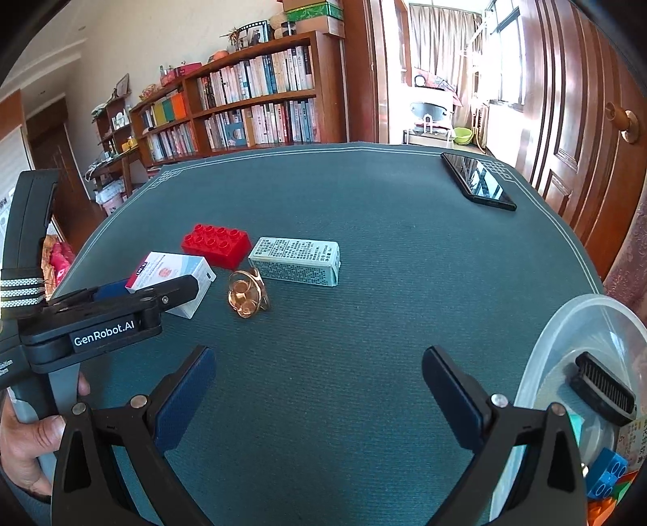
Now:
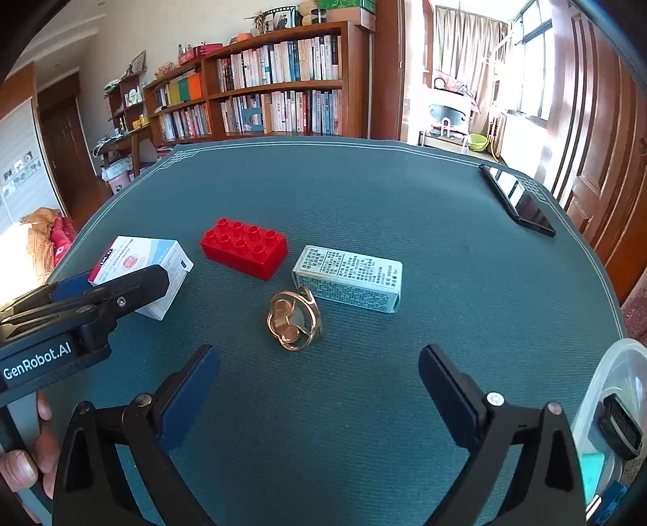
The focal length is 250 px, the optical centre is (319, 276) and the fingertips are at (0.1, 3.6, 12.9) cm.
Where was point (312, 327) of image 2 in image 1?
[259, 298]
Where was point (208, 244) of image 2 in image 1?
[188, 246]
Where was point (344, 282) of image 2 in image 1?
[287, 261]
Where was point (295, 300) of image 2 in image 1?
[247, 277]
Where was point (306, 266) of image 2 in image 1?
[258, 252]
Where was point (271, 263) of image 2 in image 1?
[235, 255]
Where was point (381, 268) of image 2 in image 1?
[317, 248]
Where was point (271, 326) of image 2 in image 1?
[231, 302]
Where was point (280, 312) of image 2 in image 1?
[239, 290]
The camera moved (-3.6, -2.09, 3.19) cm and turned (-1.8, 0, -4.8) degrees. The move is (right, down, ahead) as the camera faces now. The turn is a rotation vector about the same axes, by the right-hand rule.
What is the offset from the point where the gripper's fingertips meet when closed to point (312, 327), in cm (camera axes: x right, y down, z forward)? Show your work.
In image 1: (259, 298)
Lens distortion: small
With the camera's turn undone = (259, 298) rotated by (1.8, 0, 4.8) degrees = (258, 285)
Parallax in x = 258 - 312 = -54 px
Pixels from centre = 258 - 319 = -61 px
Depth = (focal length * move right - pixels from centre * move ahead) / parallax = (250 * (-3.6) - (-61) * 3.19) / (-54) = (-900 - (-194.59)) / (-54) = -705.41 / (-54) = 13.1 cm
Right of the camera = (x - centre x) * depth / focal length = (312 - 319) * 13.1 / 250 = -0.4 cm
Down from the camera = (y - centre y) * depth / focal length = (327 - 276) * 13.1 / 250 = 2.7 cm
Offset = (right, down, depth) - fingertips = (-0.4, 2.7, 13.1) - (0.1, 3.6, 12.9) = (-0.5, -0.9, 0.2) cm
Would closing now pinch that exact spot? yes
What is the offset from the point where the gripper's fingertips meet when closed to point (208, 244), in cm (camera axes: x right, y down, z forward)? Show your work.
In image 1: (188, 246)
Lens distortion: too large to triangulate
Depth ≈ 17.5 cm
Right of the camera ≈ -8.3 cm
Down from the camera ≈ -2.4 cm
Offset = (right, down, depth) - fingertips = (-8.3, -2.4, 17.5) - (0.1, 3.6, 12.9) = (-8.4, -6.0, 4.6) cm
Would closing now pinch that exact spot? no
